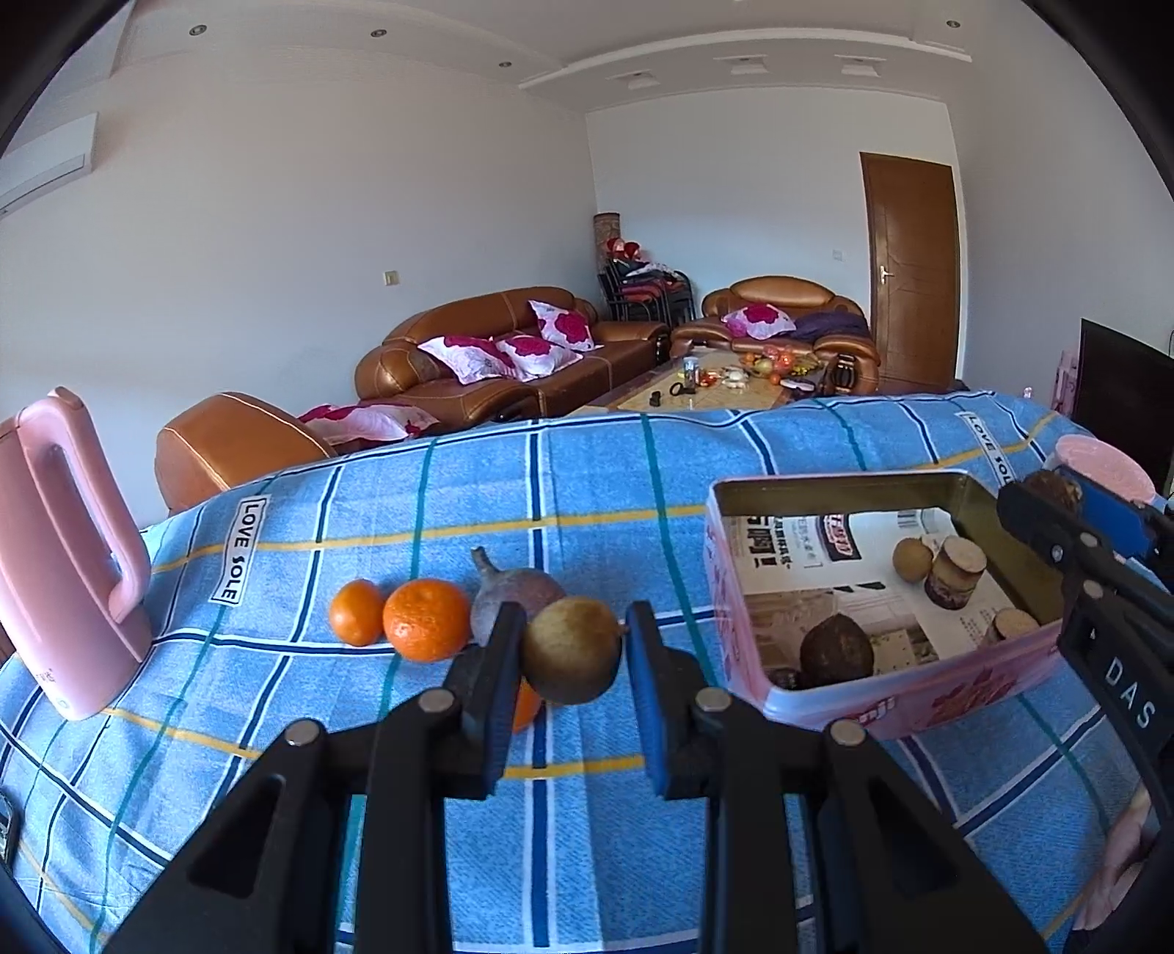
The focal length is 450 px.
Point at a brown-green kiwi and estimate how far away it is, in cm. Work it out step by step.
Position in the image: (572, 643)
Edges: (521, 650), (621, 650)
Apparent span = 621 - 521 = 100 px
Physical span ≈ 2.4 cm
Distance from the camera = focal length × physical span / apparent span = 450 × 2.4 / 100 = 10.8 cm
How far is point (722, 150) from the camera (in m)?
2.934
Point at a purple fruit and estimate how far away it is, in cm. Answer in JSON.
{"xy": [532, 588], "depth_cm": 19.6}
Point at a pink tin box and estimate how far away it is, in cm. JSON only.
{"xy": [899, 704], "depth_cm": 12.0}
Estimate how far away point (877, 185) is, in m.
2.414
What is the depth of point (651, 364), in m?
3.006
